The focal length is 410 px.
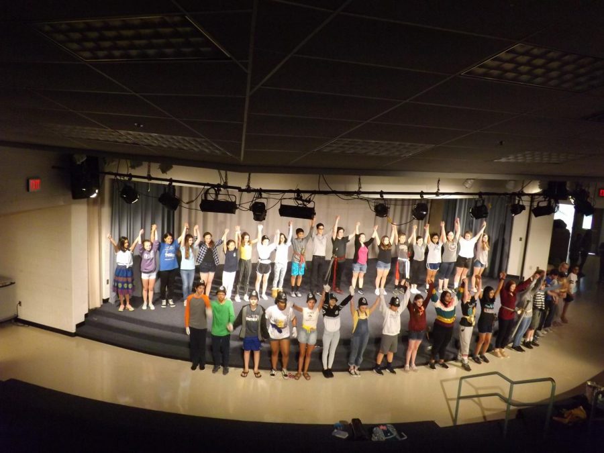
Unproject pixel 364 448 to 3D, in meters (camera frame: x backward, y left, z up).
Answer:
(-3.88, -0.59, -2.11)

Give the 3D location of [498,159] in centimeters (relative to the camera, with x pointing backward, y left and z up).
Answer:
(-436, -210, 72)

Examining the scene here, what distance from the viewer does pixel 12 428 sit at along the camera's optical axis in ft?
12.6

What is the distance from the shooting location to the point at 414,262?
8578mm

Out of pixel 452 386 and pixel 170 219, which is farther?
pixel 170 219

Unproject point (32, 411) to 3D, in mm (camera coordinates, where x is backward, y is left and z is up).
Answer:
(-4180, 2756, -1887)

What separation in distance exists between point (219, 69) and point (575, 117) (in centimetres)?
203

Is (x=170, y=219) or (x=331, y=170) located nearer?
(x=331, y=170)

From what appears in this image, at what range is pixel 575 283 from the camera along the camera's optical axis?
8570 millimetres

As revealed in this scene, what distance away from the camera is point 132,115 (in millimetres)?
2770

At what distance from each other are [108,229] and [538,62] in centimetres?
719

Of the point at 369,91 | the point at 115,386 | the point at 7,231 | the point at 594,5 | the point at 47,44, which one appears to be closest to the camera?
the point at 594,5

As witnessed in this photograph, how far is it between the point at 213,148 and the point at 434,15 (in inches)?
125

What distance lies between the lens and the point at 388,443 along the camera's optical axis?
3.98m

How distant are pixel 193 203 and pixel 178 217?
445 millimetres

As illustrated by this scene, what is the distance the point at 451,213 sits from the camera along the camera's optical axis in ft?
34.0

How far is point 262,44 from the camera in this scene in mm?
1341

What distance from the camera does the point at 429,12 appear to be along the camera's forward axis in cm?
110

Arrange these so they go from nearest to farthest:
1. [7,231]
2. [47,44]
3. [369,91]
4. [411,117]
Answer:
1. [47,44]
2. [369,91]
3. [411,117]
4. [7,231]

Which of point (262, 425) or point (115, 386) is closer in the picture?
point (262, 425)

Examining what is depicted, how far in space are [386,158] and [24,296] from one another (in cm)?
647

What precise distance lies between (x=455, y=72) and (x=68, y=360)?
6349mm

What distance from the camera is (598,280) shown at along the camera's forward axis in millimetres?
11430
